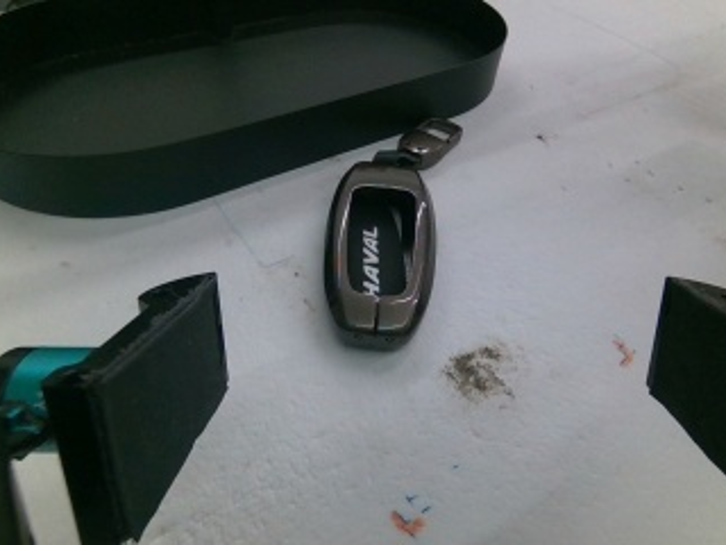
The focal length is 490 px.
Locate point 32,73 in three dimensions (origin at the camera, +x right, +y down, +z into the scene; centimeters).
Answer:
(-17.6, -10.6, 27.1)

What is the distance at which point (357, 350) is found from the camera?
6.66 inches

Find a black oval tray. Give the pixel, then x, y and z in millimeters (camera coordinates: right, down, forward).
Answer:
[248,146], at (-48, -53, 210)

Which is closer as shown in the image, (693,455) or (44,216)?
(693,455)

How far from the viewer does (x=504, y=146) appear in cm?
25.7

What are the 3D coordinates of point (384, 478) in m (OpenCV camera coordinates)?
(0.006, 0.059, 0.141)

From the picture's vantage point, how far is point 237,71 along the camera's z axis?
0.955 feet

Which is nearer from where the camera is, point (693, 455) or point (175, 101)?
point (693, 455)

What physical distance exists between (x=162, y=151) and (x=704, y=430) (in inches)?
7.47

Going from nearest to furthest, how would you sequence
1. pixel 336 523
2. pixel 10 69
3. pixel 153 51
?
pixel 336 523 → pixel 10 69 → pixel 153 51

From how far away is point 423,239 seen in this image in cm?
18.4

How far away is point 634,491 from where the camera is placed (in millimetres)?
140

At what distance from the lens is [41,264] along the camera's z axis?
189mm

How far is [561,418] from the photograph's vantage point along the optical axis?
0.155 metres

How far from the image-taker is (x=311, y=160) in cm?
23.4

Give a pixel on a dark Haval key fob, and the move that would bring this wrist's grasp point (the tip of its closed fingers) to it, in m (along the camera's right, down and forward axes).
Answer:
(380,250), offset (-0.009, -0.016, 0.075)

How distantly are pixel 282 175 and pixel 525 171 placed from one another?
119mm

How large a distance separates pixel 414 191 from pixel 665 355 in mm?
123

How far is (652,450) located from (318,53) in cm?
28.1
